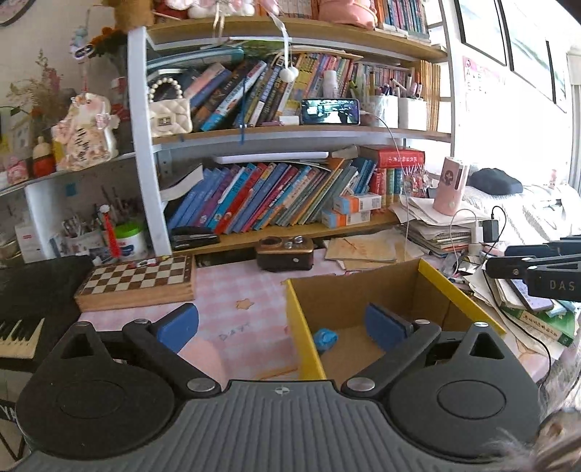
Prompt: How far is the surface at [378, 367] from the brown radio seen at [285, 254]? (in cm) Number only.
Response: 55.9

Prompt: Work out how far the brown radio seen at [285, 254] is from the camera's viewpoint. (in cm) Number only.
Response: 62.5

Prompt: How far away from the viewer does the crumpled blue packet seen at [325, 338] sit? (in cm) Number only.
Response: 40.0

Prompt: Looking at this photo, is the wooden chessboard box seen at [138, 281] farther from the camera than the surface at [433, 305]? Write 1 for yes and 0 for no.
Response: 1

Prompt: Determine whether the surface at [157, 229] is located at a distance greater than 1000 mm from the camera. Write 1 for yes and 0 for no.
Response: 0

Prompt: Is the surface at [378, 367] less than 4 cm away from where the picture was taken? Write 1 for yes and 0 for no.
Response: 0

